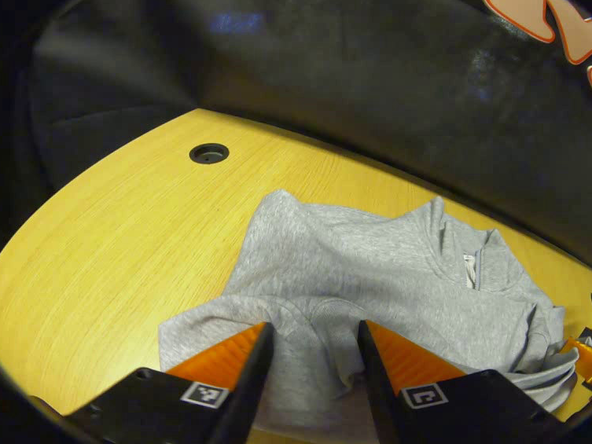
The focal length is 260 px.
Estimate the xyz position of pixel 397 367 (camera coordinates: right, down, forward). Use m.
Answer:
(0.042, 0.071, 0.085)

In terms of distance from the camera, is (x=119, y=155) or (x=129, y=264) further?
(x=119, y=155)

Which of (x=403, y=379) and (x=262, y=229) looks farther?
(x=262, y=229)

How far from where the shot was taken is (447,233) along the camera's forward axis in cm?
24.9

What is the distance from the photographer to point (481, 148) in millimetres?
266

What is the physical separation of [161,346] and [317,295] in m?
0.12

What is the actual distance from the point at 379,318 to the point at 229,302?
0.11m

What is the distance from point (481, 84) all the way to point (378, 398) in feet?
1.20

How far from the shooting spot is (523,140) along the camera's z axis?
22.4 centimetres

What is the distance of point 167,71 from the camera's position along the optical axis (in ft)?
1.07

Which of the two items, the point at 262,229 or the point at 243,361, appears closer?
the point at 243,361

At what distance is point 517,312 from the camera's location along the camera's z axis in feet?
0.58

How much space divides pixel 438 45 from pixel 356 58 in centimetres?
10.8

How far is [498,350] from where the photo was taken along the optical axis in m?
0.15

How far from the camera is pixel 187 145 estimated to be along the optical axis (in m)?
0.32

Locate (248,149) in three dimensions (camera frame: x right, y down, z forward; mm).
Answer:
(-66, -112, 330)

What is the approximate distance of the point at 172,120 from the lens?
14.47 inches
